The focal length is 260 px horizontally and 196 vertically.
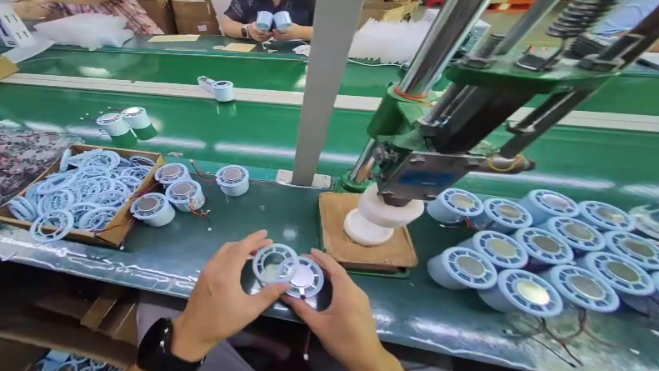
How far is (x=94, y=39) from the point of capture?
0.756 m

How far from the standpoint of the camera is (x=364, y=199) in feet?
1.093

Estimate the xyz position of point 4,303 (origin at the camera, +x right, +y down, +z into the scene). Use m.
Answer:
(-1.166, 0.586, 0.813)

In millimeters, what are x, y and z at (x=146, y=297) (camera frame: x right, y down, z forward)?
(-409, 333, 579)

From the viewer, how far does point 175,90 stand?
25.27 inches

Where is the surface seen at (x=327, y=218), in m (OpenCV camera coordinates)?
(-0.008, 0.064, 0.431)

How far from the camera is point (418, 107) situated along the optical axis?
279 millimetres

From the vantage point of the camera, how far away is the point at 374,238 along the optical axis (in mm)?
412

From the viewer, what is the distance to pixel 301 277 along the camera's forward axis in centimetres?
35.6

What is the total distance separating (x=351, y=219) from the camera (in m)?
0.409

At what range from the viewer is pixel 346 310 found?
1.077 feet

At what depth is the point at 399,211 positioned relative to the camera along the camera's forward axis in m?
0.329
